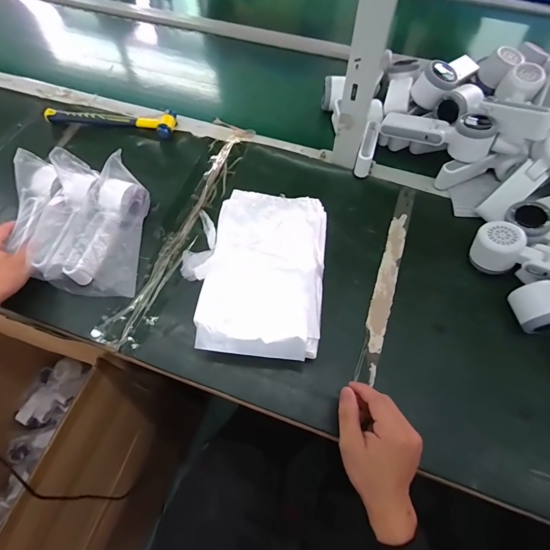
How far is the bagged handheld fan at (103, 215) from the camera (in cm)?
49.1
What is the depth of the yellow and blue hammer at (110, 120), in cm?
63.9
